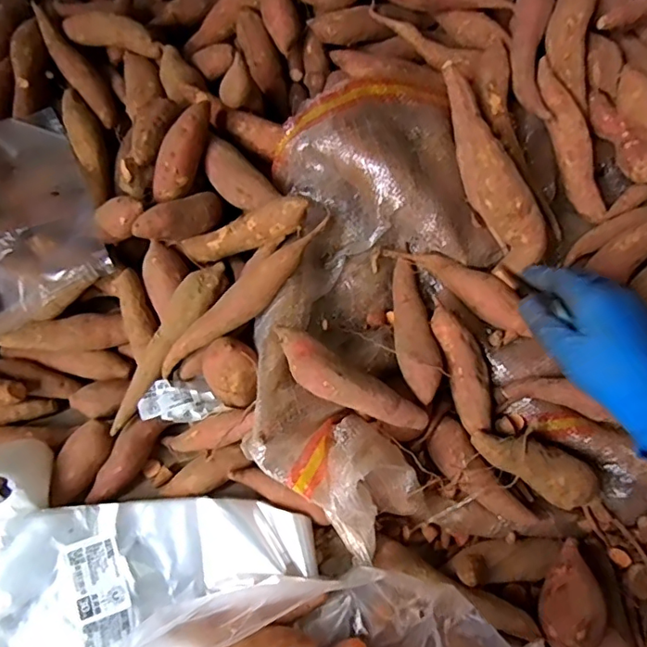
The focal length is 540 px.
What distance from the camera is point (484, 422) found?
420 millimetres

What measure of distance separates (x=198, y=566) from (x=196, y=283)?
23.1cm

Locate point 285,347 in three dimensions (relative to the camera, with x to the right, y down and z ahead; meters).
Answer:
(-0.028, 0.018, 0.414)

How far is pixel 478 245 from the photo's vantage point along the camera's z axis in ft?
1.548

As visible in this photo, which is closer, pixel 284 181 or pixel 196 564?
pixel 196 564

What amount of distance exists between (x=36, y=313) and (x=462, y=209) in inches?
15.11

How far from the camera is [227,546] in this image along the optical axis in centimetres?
43.6

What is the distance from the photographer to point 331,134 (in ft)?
1.501

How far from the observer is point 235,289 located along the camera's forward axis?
0.437m

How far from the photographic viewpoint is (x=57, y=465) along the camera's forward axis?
45.1cm

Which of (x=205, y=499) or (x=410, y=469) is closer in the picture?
(x=410, y=469)

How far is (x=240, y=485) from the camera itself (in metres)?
0.456

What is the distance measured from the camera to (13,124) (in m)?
0.574

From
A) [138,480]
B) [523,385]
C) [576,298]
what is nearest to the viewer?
[576,298]

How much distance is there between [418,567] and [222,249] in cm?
31.1

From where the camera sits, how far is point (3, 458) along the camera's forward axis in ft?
1.404

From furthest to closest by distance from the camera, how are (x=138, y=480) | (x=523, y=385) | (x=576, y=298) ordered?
(x=138, y=480), (x=523, y=385), (x=576, y=298)

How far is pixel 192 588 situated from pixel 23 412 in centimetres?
22.0

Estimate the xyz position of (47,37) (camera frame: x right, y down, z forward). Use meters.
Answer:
(-0.284, -0.294, 0.581)

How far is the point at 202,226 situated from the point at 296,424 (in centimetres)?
20.9

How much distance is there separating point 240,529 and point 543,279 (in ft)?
1.016

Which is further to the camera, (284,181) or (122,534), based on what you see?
(284,181)

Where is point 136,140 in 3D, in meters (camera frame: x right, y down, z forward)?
(-0.164, -0.160, 0.488)
